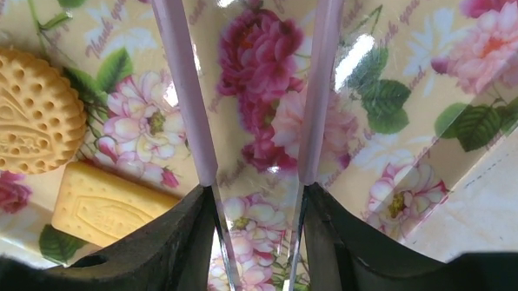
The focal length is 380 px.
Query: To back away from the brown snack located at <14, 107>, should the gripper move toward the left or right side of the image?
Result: Right.
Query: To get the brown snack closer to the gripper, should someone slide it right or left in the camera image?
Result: Right.
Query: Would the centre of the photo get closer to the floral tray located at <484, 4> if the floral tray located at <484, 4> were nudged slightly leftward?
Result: Yes.
